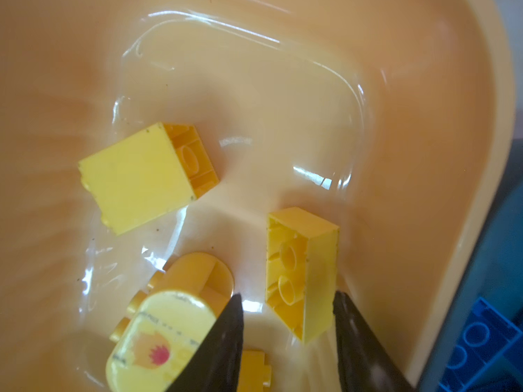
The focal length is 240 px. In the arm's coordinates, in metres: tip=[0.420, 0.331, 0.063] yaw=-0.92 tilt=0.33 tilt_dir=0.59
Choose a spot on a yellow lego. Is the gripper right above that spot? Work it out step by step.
Yellow lego: pixel (302, 238)
Where the gripper would land: (284, 282)
Error right in the picture ≈ 0.008 m
Error up in the picture ≈ 0.024 m
Picture right, in the arm's axes = (cos(yaw), sin(yaw)) = (cos(-0.92), sin(-0.92)) = (0.606, -0.796)
Picture up, in the arm's axes = (-sin(yaw), cos(yaw)) = (0.796, 0.606)
Move = error right · picture right + error up · picture up = 0.008 · (0.606, -0.796) + 0.024 · (0.796, 0.606) = (0.024, 0.008) m
New position = tip + move = (0.420, 0.331) + (0.024, 0.008) = (0.444, 0.339) m
Distance to move = √(0.024² + 0.008²) = 0.025 m
Lined up (within 0.02 m)? 0.025 ≥ 0.02, so no
